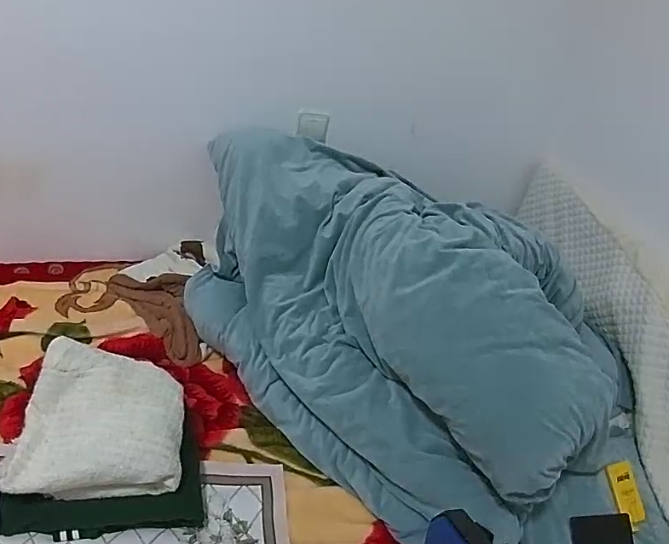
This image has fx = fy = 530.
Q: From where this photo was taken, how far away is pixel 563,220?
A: 140.0 cm
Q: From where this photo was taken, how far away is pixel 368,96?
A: 133.5 cm
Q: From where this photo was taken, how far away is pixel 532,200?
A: 154.6 cm
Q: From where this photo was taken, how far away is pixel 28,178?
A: 117.5 cm
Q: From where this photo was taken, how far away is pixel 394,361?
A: 88.3 cm
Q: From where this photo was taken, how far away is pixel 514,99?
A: 144.0 cm
